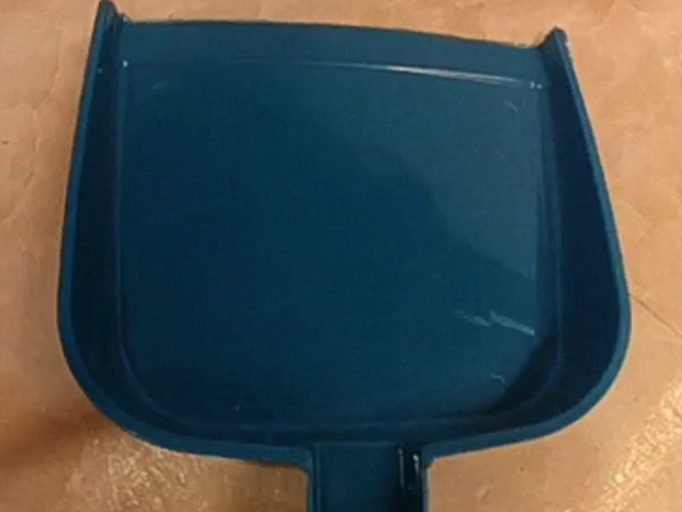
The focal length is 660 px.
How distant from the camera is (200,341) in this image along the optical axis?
0.143m

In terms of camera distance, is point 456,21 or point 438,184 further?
point 456,21

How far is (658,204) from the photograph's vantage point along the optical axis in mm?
165

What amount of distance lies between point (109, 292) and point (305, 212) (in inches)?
1.93

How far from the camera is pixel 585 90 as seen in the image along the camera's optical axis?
6.93 inches

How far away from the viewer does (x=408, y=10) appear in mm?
183

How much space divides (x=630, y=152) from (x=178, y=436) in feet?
0.450

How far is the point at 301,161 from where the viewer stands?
0.521 feet

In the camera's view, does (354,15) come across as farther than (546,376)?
Yes

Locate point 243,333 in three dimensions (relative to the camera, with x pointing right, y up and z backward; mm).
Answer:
(-21, -17, -145)

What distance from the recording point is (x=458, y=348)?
5.77 inches

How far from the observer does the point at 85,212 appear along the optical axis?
0.453 feet

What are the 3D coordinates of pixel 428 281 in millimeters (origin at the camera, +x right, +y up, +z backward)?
(20, -6, -151)

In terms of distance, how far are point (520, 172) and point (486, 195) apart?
0.46 inches

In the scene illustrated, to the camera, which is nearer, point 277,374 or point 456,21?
point 277,374

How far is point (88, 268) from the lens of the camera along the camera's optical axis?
0.442 feet

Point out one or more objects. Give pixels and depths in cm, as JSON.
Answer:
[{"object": "dustpan", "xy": [342, 256], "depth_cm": 15.2}]

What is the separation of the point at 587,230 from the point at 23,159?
0.146 meters
